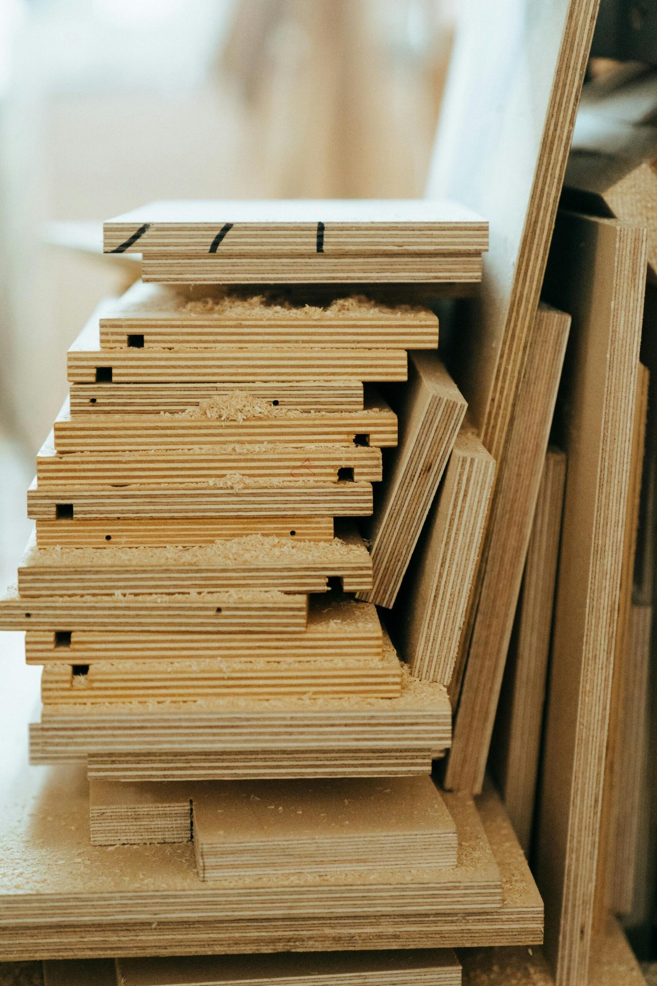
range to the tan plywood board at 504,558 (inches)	27.4
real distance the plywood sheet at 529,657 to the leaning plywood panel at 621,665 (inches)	2.3
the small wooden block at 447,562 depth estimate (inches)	24.8
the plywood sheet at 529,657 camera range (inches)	28.4
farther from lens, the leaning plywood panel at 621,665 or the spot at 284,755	leaning plywood panel at 621,665
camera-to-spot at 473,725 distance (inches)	28.1
